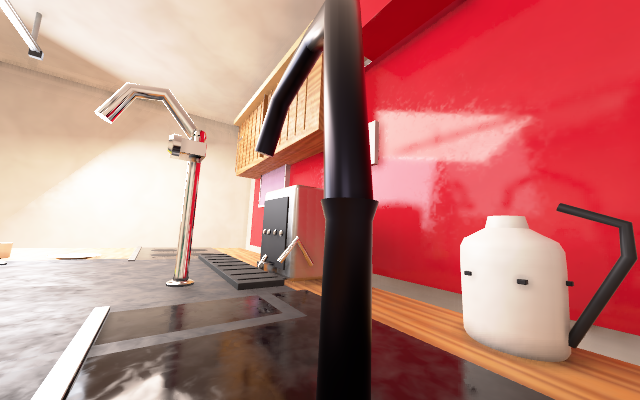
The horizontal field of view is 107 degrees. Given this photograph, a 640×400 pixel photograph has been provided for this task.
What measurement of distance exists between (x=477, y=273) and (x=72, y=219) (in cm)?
373.9

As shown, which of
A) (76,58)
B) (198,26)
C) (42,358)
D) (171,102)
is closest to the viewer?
(42,358)

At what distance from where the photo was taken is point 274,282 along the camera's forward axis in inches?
35.71

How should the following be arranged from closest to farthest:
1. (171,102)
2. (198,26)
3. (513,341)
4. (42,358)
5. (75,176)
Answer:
1. (42,358)
2. (513,341)
3. (171,102)
4. (198,26)
5. (75,176)

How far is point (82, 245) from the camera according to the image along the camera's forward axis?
266.9 cm

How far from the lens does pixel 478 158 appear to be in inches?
38.54

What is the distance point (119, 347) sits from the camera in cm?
42.0

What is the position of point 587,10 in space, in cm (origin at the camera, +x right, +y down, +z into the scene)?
(85.6, -60.6, 76.3)

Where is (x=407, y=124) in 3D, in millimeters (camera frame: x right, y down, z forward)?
(472, -407, 1287)

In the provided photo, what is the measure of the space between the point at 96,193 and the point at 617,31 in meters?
4.061

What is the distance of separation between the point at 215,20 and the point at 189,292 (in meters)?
2.017

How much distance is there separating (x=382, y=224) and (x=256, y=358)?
3.483 ft

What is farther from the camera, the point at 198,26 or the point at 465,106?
the point at 198,26

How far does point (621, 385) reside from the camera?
41.5 centimetres

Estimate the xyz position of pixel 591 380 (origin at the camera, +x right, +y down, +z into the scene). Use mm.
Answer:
(484, 322, 426)

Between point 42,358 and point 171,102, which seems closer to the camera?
point 42,358

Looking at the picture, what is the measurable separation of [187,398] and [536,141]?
1.158 m

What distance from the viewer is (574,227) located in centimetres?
73.4

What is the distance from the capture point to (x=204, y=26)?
189.1cm

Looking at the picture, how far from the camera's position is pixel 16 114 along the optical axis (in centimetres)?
246.6

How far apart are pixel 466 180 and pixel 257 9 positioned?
1.823 meters

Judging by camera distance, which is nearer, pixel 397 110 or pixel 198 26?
pixel 397 110

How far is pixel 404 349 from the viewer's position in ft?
1.515
